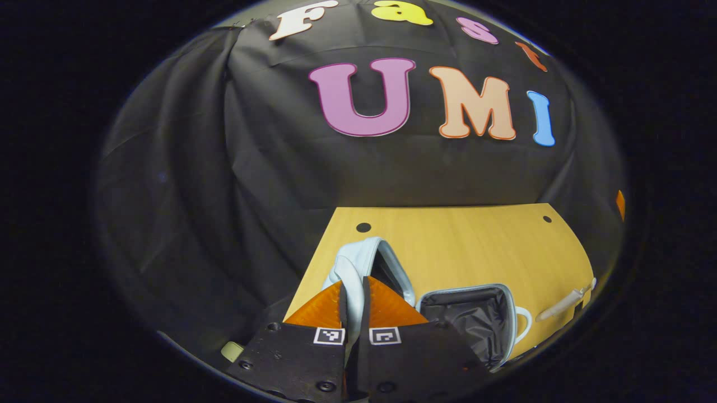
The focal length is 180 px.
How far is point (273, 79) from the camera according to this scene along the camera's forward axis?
0.409 m

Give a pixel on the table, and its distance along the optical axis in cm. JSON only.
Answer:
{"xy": [476, 246], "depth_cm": 44.3}

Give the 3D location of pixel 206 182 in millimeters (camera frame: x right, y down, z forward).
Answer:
(-612, -100, 532)

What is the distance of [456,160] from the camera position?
521 mm

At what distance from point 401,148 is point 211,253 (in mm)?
864

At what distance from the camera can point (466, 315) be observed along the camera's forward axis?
256 mm

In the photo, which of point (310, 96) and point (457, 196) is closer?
point (310, 96)

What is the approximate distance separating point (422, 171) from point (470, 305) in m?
0.482

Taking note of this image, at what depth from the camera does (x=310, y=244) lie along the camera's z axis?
33.02 inches

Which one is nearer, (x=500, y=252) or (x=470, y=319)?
(x=470, y=319)

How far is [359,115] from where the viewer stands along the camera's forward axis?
484 mm

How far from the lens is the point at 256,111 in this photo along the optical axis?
0.490 meters

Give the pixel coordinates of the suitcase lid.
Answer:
(358, 263)

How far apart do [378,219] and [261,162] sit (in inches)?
20.70

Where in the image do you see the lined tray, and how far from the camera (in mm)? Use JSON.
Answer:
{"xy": [468, 322], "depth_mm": 241}

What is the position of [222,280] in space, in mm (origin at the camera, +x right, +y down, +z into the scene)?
(-598, 383, 551)

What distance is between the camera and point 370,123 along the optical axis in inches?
19.59

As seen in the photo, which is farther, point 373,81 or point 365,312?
point 373,81

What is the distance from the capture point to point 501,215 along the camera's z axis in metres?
0.533

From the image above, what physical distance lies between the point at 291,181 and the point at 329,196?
0.564 feet
